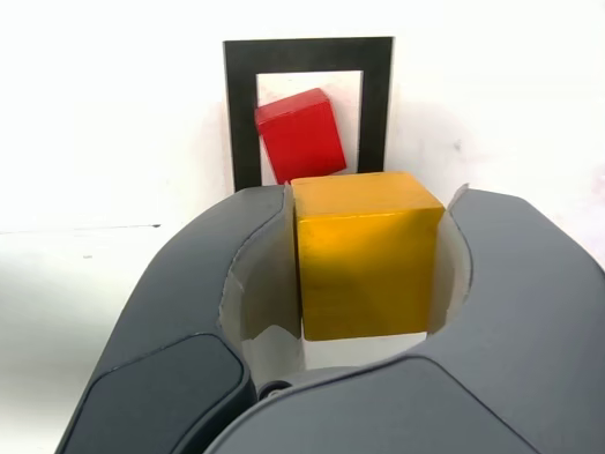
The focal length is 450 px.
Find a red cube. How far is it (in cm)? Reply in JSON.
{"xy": [297, 126], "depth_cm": 23.5}
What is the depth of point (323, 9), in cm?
24.7
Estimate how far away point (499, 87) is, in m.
0.276
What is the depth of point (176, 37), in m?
0.245
